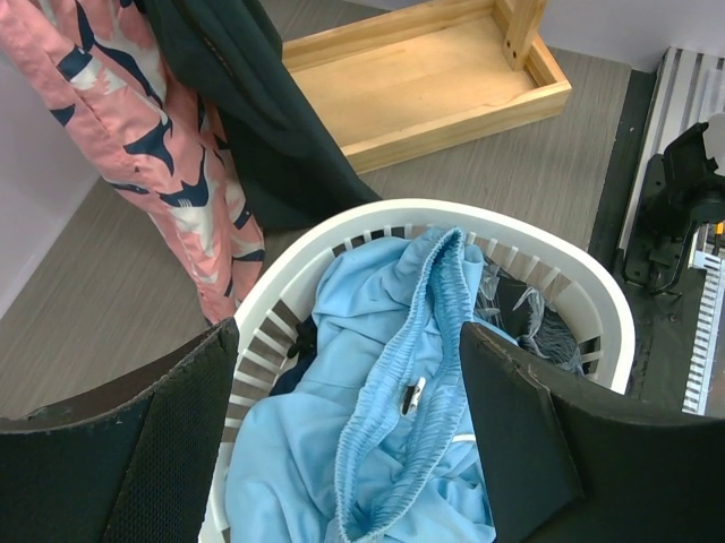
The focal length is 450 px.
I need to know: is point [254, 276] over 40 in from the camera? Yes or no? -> no
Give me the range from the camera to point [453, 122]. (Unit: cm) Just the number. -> 60.0
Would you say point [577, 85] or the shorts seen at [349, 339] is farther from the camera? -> point [577, 85]
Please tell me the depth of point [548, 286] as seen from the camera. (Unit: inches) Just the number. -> 17.8
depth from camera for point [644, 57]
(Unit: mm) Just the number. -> 694
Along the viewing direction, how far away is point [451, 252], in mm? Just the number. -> 404
